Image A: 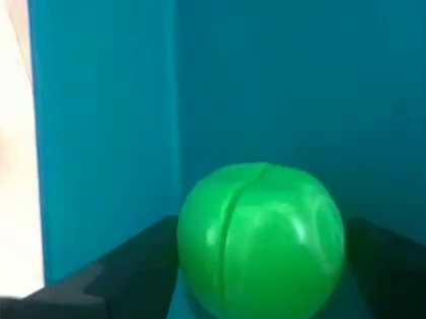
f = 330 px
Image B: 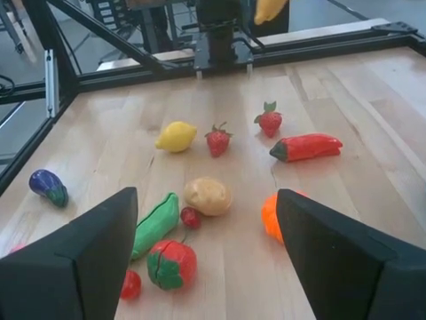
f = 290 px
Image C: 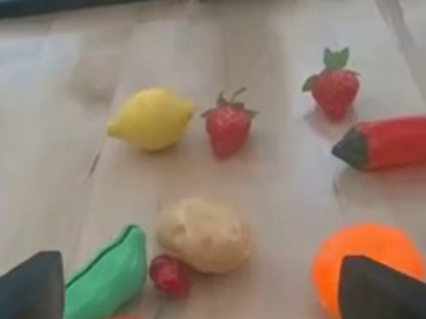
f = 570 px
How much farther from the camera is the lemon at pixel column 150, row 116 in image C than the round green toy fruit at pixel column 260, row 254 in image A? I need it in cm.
31.6 centimetres
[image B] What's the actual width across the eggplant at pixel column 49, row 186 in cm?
3.0 centimetres
